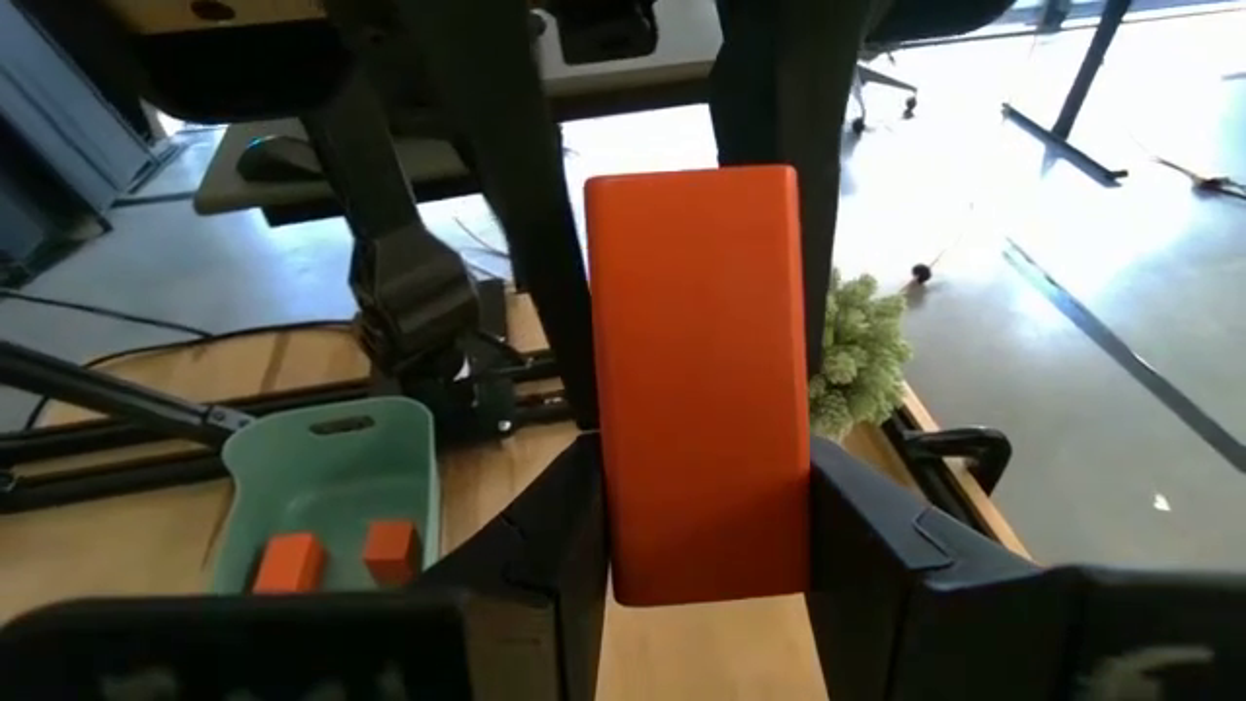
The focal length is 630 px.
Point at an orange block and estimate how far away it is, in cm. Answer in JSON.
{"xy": [694, 232], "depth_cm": 8.7}
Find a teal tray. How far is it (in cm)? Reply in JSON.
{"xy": [331, 464], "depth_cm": 48.4}
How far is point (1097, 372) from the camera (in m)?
1.767
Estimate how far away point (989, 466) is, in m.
0.488
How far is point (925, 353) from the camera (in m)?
1.848
